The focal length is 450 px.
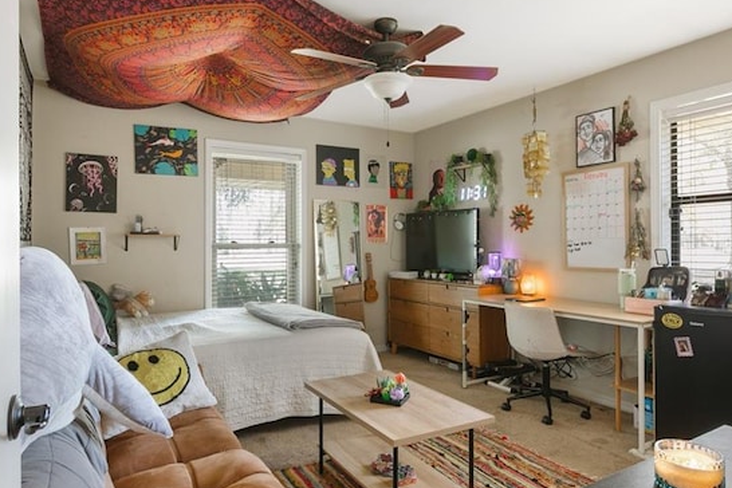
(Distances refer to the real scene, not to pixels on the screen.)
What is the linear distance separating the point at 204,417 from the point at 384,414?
2.75 ft

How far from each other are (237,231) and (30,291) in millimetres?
3453

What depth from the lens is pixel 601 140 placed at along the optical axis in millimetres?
3640

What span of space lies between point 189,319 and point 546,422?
2778mm

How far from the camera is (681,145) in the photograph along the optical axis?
130 inches

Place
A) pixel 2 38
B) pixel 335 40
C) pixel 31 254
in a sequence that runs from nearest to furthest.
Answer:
pixel 2 38, pixel 31 254, pixel 335 40

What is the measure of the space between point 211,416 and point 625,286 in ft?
9.47

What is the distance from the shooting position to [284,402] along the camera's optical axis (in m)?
3.02

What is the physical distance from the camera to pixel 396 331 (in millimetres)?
5185

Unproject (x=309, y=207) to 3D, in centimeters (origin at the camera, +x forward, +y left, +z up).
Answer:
(486, 62, 40)

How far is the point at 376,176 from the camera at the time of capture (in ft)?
17.5

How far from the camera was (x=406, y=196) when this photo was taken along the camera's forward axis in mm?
5551

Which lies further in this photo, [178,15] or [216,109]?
[216,109]

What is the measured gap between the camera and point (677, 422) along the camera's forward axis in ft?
8.70

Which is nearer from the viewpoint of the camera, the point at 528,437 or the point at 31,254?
the point at 31,254

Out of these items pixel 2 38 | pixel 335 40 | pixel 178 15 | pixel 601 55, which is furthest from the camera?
pixel 601 55

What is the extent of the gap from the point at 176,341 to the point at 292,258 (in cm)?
263

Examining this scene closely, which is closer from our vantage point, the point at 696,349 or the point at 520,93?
the point at 696,349

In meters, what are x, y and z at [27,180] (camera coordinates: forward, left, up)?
(3.19, 2.47, 0.46)

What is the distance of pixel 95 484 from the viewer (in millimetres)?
1137

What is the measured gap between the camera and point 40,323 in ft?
3.48

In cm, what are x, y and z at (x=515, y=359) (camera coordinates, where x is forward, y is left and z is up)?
(431, -139, -109)

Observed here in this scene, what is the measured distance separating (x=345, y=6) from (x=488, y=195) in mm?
2602
